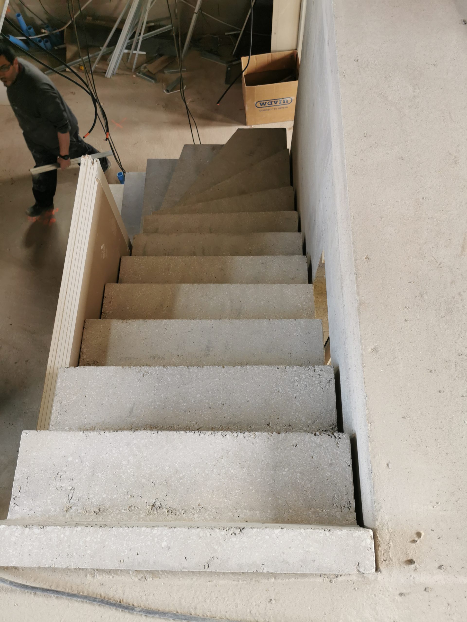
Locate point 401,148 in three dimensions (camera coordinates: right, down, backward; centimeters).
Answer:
(65, -62, -166)

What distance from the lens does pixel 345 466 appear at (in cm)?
145

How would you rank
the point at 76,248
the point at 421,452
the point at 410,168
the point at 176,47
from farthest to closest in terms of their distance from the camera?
the point at 176,47, the point at 76,248, the point at 410,168, the point at 421,452

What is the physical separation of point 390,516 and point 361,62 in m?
1.74

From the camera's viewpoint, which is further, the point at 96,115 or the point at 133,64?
the point at 133,64

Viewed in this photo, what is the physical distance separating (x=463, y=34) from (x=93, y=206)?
1.87 m

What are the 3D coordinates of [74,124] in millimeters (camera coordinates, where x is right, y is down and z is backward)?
(-1578, -1861, -4285)

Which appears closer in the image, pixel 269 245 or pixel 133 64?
pixel 269 245

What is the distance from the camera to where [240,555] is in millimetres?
1194

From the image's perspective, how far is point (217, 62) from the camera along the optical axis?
5.53 meters

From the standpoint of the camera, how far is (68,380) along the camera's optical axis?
180cm

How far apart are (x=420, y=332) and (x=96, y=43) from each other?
5.75 metres

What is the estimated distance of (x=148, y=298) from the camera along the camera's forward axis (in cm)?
236

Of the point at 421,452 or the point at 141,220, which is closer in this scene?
the point at 421,452

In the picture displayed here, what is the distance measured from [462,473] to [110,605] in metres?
1.06

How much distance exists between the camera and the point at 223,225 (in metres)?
3.19

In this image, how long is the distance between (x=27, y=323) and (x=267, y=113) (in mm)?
3492

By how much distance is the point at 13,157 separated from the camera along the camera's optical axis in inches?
193

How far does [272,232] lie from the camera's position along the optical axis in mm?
3002

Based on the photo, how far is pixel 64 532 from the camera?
1225mm

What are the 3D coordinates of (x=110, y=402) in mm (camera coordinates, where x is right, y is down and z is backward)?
(-498, 372, -1750)

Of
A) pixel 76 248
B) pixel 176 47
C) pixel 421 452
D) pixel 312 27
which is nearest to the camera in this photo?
pixel 421 452

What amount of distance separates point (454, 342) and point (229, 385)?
0.82 meters
